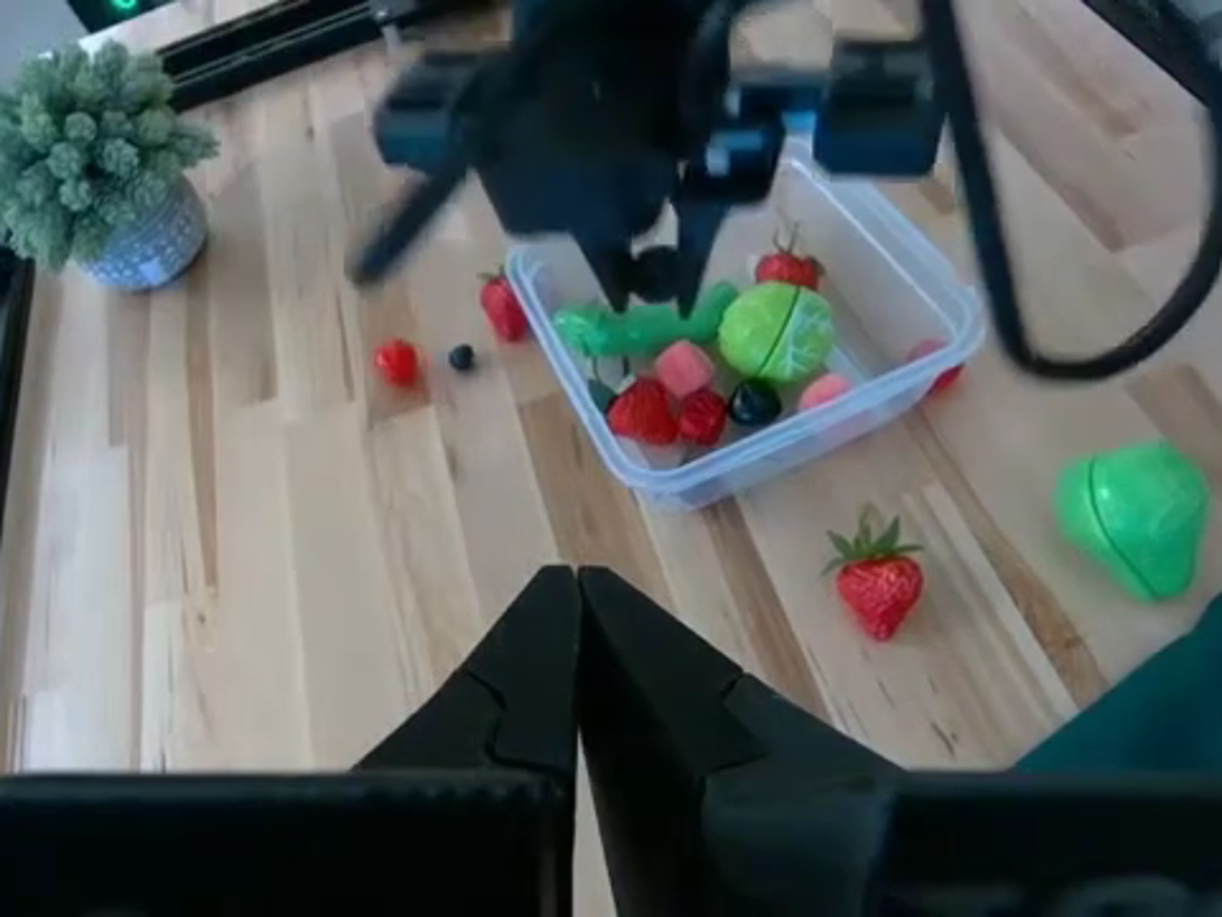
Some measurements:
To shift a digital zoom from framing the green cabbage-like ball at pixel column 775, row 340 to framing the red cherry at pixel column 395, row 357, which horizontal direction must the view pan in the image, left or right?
Left
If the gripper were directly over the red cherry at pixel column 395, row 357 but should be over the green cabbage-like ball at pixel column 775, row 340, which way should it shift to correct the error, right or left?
Right
